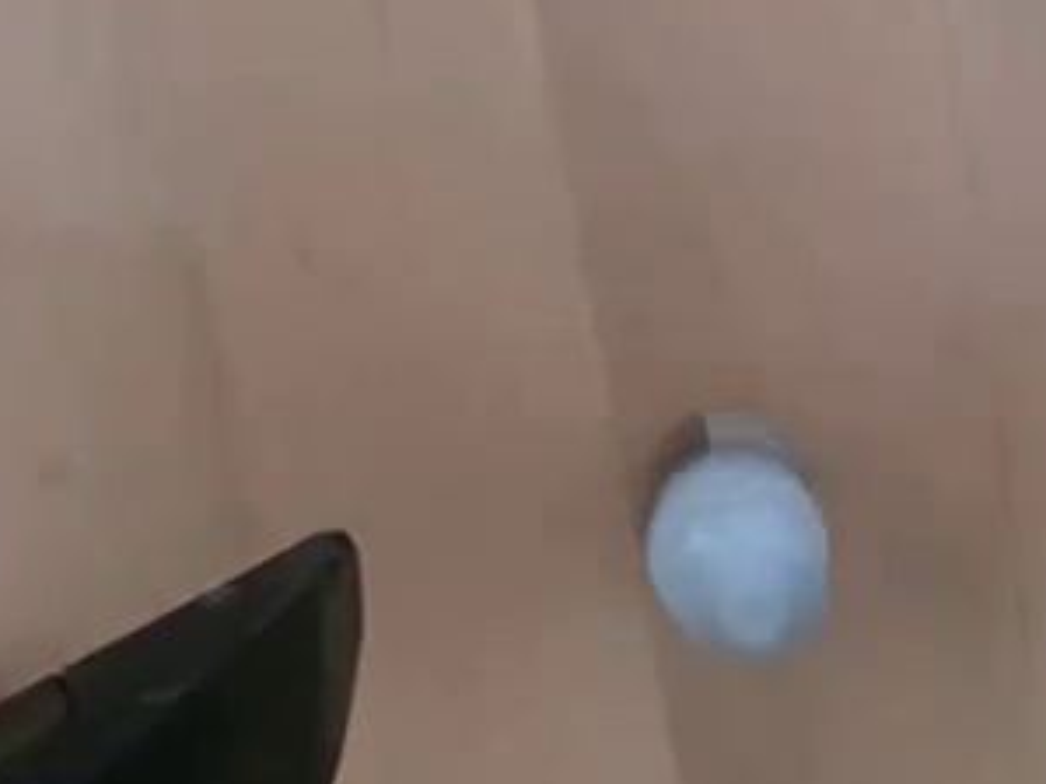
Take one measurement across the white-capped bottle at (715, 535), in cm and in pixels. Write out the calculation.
Actual span ≈ 1.9 cm
Opposite edges: (645, 535), (827, 535)
Span in the image = 827 - 645 = 182 px
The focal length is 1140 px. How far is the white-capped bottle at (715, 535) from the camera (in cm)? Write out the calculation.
Distance = focal length × actual span / span in the image = 1140 × 1.9 / 182 = 11.9 cm
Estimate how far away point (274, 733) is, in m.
0.092
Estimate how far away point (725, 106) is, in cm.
13.7
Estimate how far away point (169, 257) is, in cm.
14.1
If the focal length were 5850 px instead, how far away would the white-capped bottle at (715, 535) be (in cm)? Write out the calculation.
Distance = focal length × actual span / span in the image = 5850 × 1.9 / 182 = 61.1 cm
